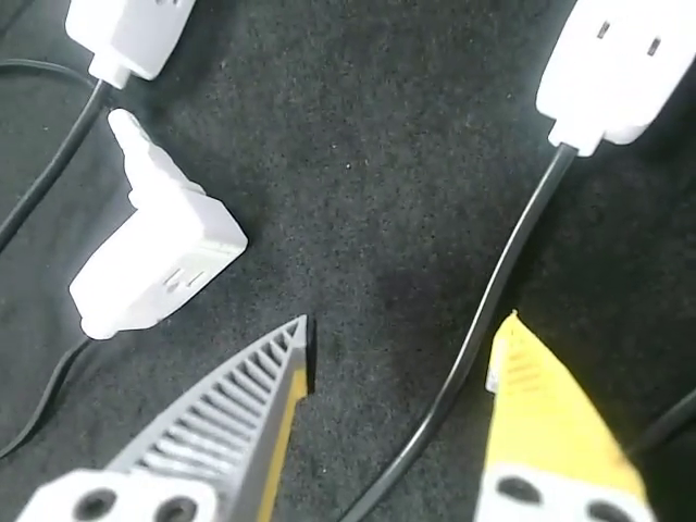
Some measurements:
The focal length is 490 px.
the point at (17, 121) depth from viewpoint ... 8.1 inches
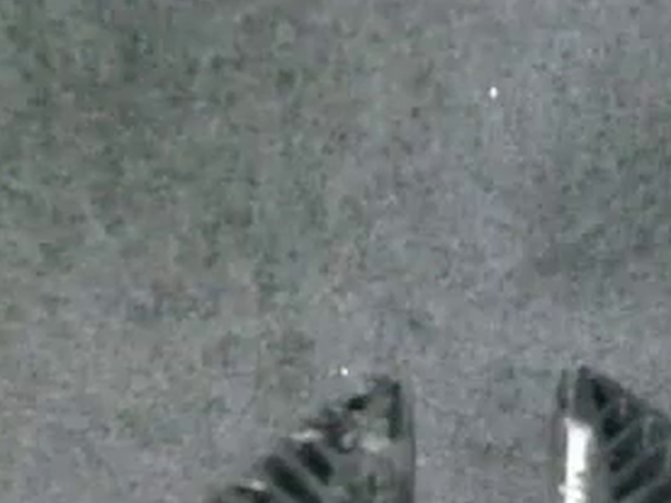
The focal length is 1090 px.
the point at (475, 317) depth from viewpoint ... 5.5 inches
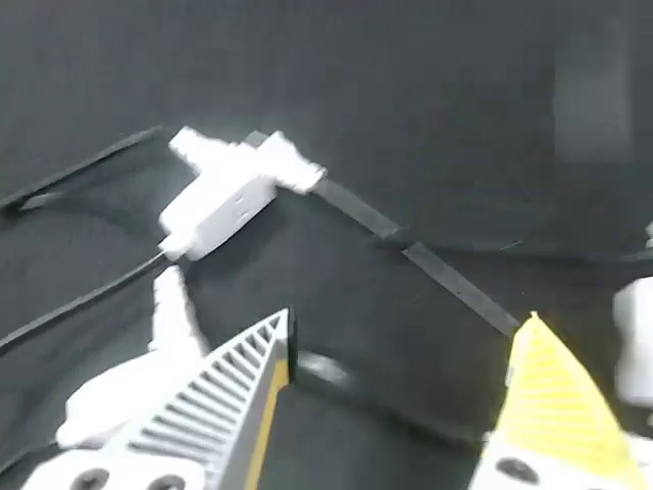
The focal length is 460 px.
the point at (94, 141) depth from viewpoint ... 11.2 inches
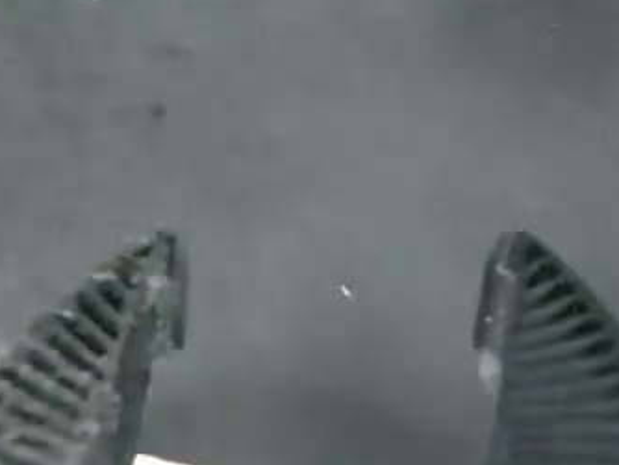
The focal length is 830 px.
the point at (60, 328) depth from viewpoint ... 4.2 inches
